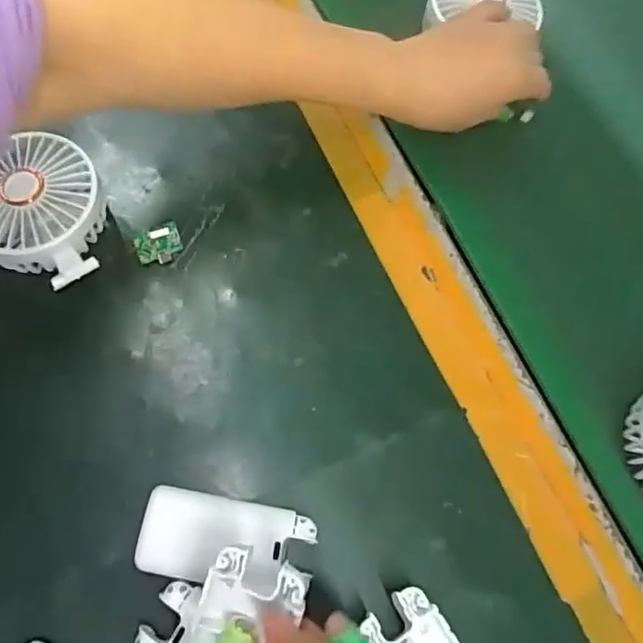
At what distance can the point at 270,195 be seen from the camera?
0.405 metres

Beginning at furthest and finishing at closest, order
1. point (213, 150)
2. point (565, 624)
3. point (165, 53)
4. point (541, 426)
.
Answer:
1. point (213, 150)
2. point (541, 426)
3. point (565, 624)
4. point (165, 53)

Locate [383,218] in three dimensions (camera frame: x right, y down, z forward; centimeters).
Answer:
(4.2, -7.4, 40.8)

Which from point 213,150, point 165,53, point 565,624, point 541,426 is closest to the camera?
point 165,53

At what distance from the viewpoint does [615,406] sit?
15.48 inches

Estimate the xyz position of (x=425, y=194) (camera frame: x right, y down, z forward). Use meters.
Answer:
(0.074, -0.094, 0.426)

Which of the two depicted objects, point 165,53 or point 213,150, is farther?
point 213,150

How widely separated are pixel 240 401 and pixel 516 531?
6.97 inches

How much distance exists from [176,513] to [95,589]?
5.9 centimetres

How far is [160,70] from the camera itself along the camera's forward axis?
29.8 centimetres

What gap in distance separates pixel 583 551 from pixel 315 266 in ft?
0.761

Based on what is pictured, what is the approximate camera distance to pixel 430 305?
38.9cm

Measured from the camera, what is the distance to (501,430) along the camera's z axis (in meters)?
0.366

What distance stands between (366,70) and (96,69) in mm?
161

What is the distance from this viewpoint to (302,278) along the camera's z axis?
391mm

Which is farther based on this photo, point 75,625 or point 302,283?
point 302,283

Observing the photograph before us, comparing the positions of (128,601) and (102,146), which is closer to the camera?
(128,601)

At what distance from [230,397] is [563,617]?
221mm

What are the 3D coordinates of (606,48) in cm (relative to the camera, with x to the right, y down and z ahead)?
(26.6, -26.0, 55.7)

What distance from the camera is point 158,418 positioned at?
0.346 m

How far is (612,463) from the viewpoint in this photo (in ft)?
1.236

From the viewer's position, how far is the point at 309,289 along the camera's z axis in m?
0.389

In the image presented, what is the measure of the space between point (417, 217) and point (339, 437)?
0.545 feet
